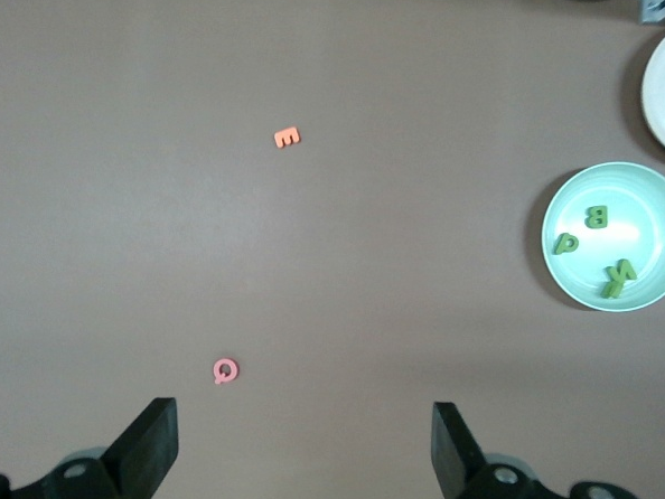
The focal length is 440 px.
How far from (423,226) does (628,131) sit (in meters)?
0.31

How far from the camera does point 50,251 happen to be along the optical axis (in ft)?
2.02

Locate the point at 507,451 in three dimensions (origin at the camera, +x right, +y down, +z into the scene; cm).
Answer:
(24.2, 28.0, 59.0)

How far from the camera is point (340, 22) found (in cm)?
60.8

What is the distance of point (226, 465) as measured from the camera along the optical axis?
0.60 metres

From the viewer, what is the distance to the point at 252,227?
1.990 ft

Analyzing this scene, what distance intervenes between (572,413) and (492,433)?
0.11 meters

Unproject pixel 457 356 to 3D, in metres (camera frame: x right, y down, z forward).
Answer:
(0.172, 0.148, 0.595)

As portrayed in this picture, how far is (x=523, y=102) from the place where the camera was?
598 mm

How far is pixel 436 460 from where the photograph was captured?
0.14 meters

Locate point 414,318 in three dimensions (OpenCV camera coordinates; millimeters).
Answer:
(113, 95, 597)

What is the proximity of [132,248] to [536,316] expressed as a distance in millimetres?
571

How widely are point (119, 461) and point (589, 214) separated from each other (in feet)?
2.08

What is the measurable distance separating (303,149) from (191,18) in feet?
0.80

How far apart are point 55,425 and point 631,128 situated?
91.0 centimetres

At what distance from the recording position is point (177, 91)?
61.3cm

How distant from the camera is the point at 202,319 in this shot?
1.990 feet

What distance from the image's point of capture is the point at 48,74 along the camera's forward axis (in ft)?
2.03
